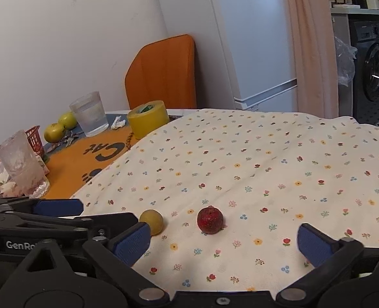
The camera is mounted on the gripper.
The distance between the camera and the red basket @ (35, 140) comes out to 0.591 m.
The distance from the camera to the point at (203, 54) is 0.963 m.
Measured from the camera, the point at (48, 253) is 0.076 m away.
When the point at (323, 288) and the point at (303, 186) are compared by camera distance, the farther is the point at (303, 186).
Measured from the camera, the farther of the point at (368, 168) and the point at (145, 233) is the point at (368, 168).
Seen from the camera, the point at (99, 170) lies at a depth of 0.420 m.
